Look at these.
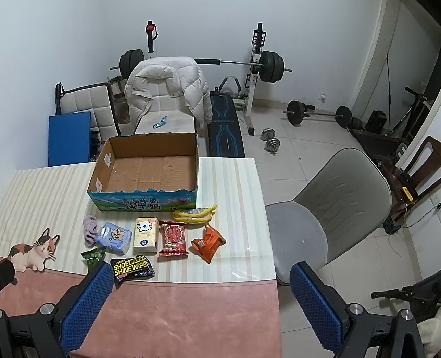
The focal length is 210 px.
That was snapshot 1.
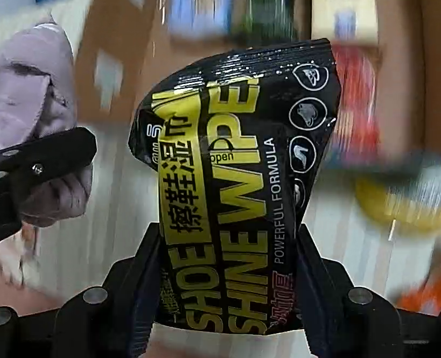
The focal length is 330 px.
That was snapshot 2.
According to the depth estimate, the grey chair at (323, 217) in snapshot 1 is 1.0 m from the camera.
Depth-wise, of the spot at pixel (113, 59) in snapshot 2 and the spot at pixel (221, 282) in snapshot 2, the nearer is the spot at pixel (221, 282) in snapshot 2.
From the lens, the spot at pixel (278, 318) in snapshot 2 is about 0.1 m away.
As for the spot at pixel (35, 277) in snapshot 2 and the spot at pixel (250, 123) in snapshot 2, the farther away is the spot at pixel (35, 277) in snapshot 2.
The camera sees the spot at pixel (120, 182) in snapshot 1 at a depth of 0.7 m.
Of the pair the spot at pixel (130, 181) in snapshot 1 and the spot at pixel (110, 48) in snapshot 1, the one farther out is the spot at pixel (110, 48) in snapshot 1.
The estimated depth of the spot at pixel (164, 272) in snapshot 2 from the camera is 0.1 m.
